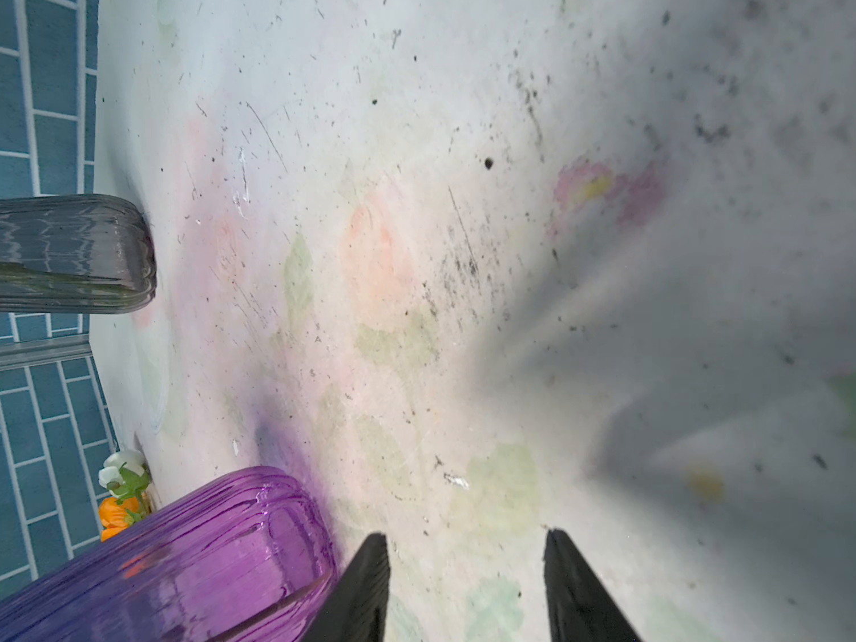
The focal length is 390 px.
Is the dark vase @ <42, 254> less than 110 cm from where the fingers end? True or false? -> true
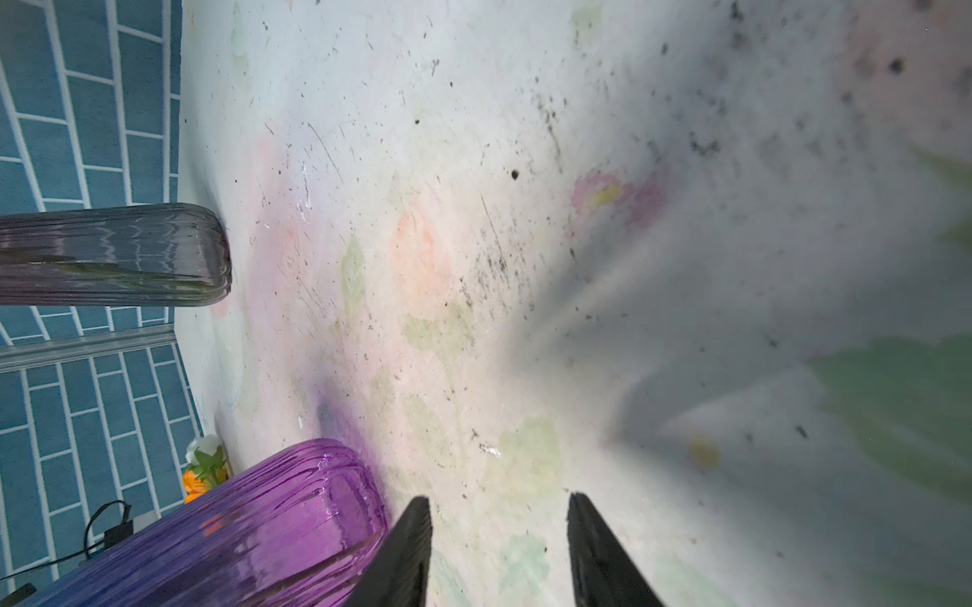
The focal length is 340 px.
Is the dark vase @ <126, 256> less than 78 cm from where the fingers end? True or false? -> true
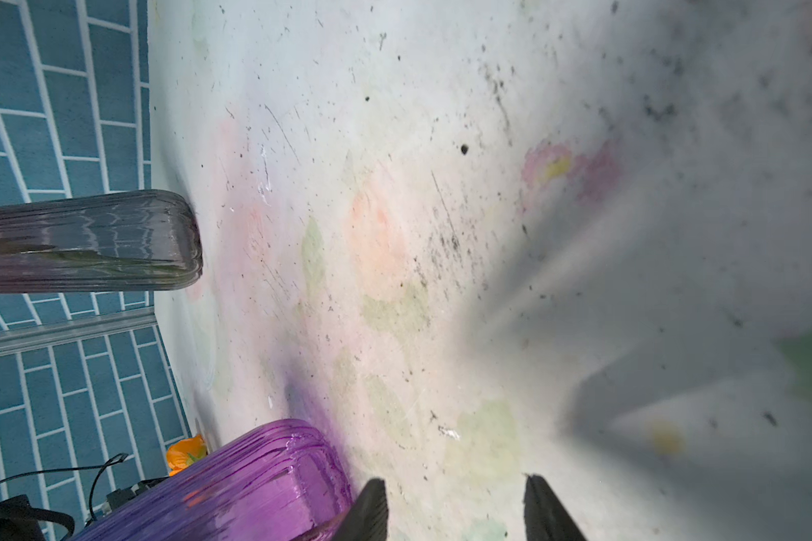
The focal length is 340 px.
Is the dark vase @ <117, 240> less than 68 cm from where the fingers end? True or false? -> true
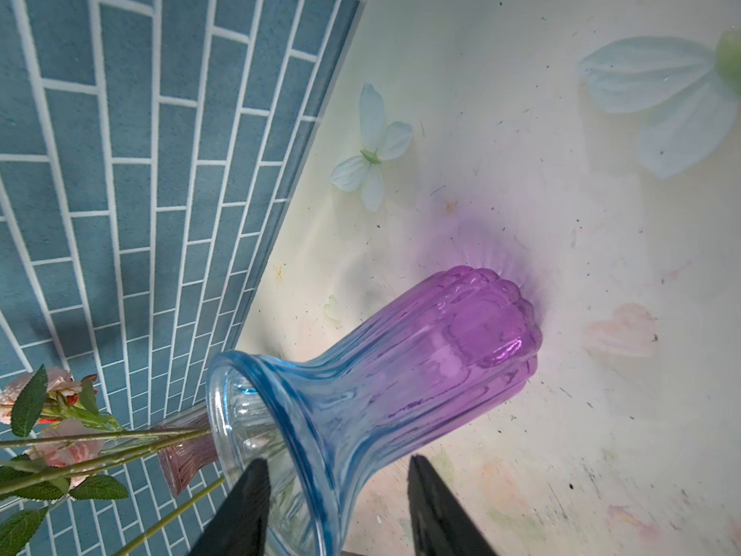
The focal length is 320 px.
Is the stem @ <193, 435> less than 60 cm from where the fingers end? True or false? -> true
